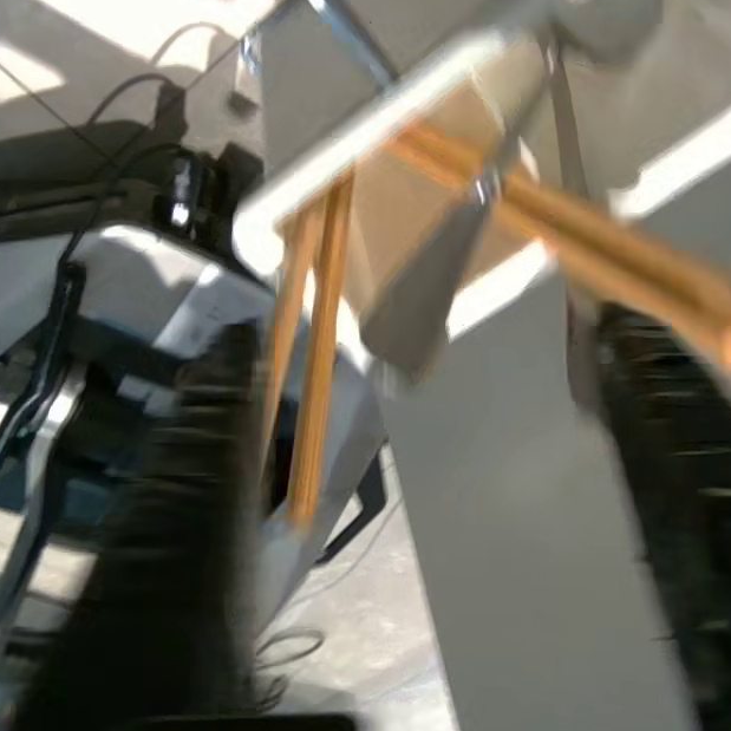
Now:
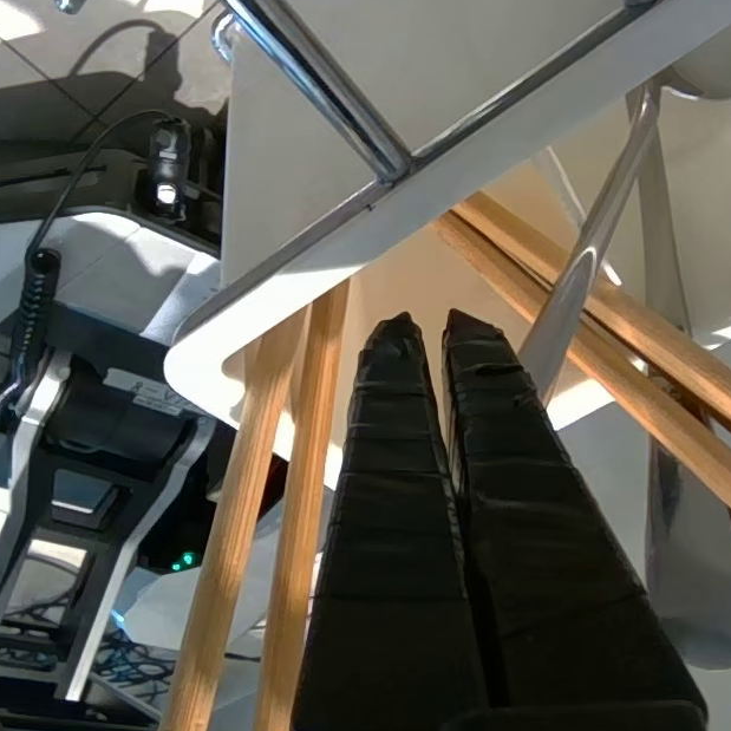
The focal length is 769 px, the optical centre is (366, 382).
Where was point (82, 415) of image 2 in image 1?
[93, 427]
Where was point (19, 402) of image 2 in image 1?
[36, 415]
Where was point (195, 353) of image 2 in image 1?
[256, 215]
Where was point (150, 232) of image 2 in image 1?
[166, 246]
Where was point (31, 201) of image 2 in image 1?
[62, 219]
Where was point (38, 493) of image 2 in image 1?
[52, 501]
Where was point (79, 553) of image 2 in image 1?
[87, 559]
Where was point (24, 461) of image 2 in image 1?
[40, 471]
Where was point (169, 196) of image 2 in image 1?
[182, 216]
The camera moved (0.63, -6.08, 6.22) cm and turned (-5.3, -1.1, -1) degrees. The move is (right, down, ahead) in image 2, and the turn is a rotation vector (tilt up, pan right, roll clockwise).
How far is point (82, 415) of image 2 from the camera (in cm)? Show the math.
Same point in image 1: (93, 427)
Lens distortion: small
Corrected for the turn = (93, 427) rotated by (5.3, 1.1, 1) degrees = (110, 351)
Parallax in y = 351 − 415 = -64 px
Pixels from centre = 351 − 382 = -31 px
Depth = (focal length × move down − pixels from centre × move ahead) / parallax = (769 × (-6.08) − (-31) × 6.22) / (-64) = (-4675.52 − (-192.82)) / (-64) = -4482.7 / (-64) = 70.0 cm
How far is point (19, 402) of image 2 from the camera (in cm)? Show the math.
Same point in image 1: (36, 415)
Lens distortion: small
Corrected for the turn = (36, 415) rotated by (5.3, 1.1, 1) degrees = (53, 338)
Parallax in y = 338 − 402 = -64 px
Pixels from centre = 338 − 382 = -44 px
Depth = (focal length × move down − pixels from centre × move ahead) / parallax = (769 × (-6.08) − (-44) × 6.22) / (-64) = (-4675.52 − (-273.68)) / (-64) = -4401.84 / (-64) = 68.8 cm
